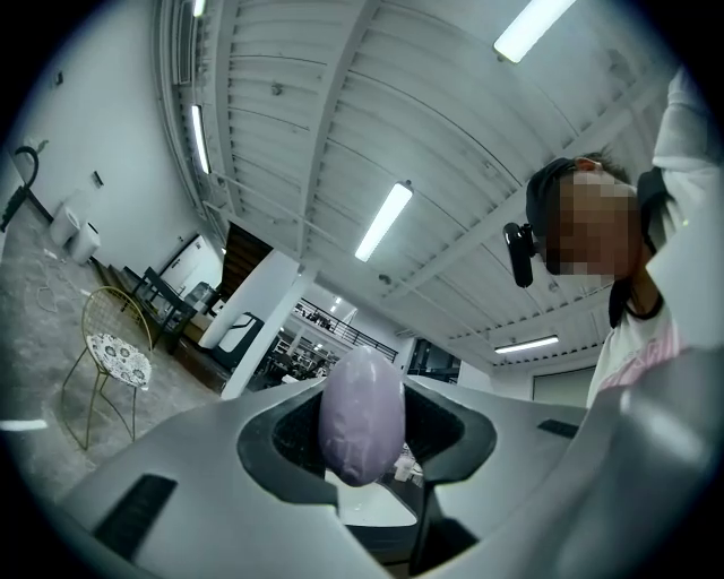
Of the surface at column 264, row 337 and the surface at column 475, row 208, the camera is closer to the surface at column 475, row 208.
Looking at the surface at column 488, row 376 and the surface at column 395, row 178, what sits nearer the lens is the surface at column 395, row 178.
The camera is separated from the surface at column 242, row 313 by 2.65 m.
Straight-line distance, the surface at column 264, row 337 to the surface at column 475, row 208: 3.04 m.
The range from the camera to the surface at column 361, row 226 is 2.18 m.
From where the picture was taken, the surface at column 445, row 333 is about 3.46 m away.
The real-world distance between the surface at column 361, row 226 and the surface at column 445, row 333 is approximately 2.81 m.
